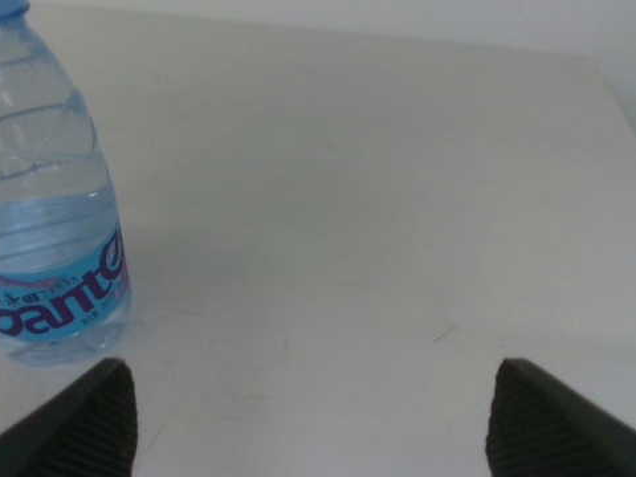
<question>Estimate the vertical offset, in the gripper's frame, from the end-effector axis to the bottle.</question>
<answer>2.1 cm up.</answer>
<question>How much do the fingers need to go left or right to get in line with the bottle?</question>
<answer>9.9 cm left.</answer>
